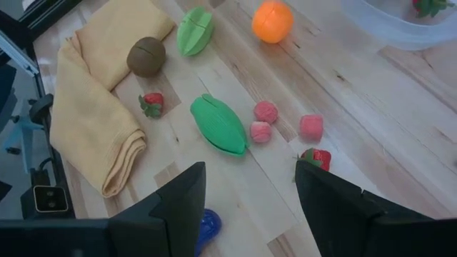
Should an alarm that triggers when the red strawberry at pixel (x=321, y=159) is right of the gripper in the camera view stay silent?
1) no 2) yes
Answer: 1
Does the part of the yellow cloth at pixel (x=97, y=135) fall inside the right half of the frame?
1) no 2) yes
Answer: 1
